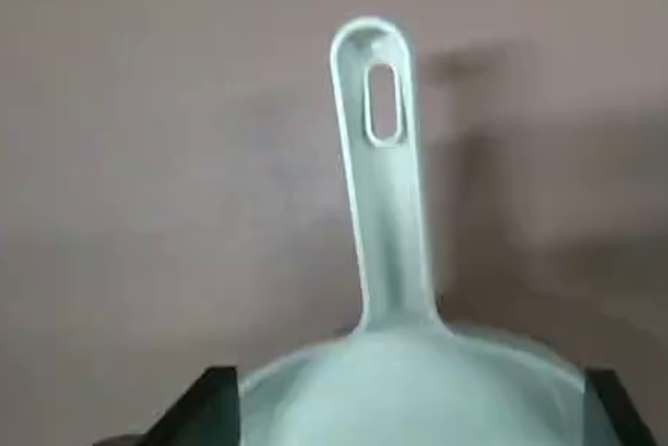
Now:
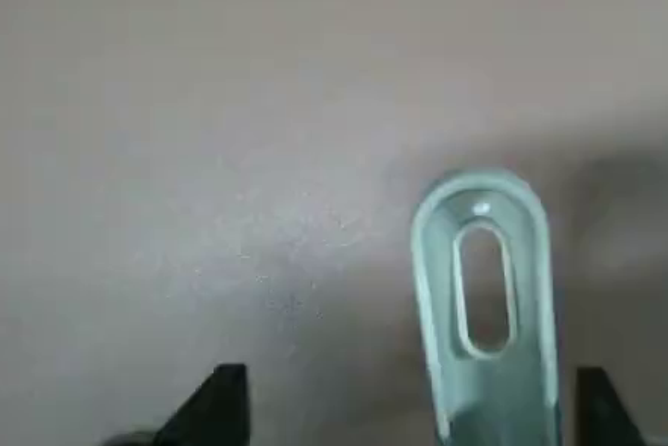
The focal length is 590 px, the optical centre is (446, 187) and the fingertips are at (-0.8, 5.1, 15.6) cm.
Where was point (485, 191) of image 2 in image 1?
[381, 37]
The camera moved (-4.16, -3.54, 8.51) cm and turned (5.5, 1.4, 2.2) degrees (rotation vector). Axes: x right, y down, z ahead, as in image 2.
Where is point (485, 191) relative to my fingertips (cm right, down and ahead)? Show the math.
Same point in image 1: (381, 37)
Lens distortion: small
Corrected for the turn = (381, 37) rotated by (-5.5, -1.4, -2.2) degrees = (363, 98)
Shift in x = 363 - 485 = -122 px
Pixels from centre = 363 - 446 = -83 px
Depth = (focal length · move right - pixels from centre · move ahead) / shift = (590 · (-4.16) - (-83) · 8.51) / (-122) = (-2454.4 - (-706.33)) / (-122) = -1748.07 / (-122) = 14.3 cm
Right of the camera = (x - centre x) · depth / focal length = (485 - 446) · 14.3 / 590 = 0.9 cm
Down from the camera = (y - centre y) · depth / focal length = (191 - 187) · 14.3 / 590 = 0.1 cm
Offset = (right, down, depth) - fingertips = (0.9, 0.1, 14.3) - (-0.8, 5.1, 15.6) = (1.7, -5.0, -1.3) cm
Would the fingertips close on that exact spot? no
